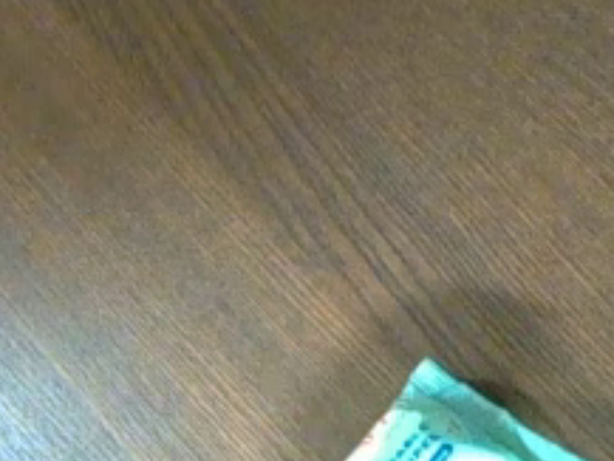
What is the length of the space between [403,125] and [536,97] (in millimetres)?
53

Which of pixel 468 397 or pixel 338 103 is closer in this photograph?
pixel 468 397

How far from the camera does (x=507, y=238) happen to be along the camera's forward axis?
0.341m

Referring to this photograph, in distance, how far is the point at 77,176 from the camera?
38.9cm

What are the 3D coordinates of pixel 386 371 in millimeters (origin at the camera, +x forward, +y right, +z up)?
(345, 30, -52)

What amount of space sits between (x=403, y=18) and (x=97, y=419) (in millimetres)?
196

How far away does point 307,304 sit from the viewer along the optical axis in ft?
1.171

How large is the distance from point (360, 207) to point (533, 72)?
0.086m

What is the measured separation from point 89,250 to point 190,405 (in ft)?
0.247

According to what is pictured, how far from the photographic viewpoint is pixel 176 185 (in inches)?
14.87

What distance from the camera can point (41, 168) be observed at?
394 millimetres

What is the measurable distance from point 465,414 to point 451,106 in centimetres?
11.9

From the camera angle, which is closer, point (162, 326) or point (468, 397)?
point (468, 397)

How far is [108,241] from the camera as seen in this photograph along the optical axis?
1.251 feet

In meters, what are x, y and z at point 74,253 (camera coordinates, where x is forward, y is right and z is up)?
(0.384, -0.090, -0.008)

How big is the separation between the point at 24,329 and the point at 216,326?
7.9 centimetres

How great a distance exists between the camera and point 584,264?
0.332m

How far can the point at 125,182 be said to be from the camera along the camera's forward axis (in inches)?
15.10

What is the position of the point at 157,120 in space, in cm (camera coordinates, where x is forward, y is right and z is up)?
(38.5, -5.9, 4.5)

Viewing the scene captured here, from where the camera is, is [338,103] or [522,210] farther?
[338,103]

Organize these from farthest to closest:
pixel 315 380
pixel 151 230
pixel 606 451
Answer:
pixel 151 230 > pixel 315 380 > pixel 606 451

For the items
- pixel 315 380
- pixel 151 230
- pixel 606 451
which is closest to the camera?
pixel 606 451

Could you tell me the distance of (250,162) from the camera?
0.371 m
